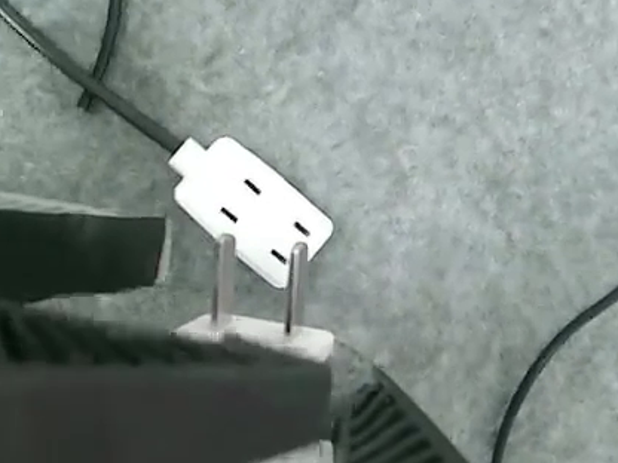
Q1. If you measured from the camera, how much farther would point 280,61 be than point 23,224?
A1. ~11.8 centimetres

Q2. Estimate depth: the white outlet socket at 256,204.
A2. ~22.1 centimetres

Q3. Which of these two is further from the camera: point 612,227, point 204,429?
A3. point 612,227

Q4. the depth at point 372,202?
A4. ~25.0 centimetres

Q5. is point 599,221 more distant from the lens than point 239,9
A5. yep

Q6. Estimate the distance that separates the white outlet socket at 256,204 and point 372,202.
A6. ~5.0 centimetres

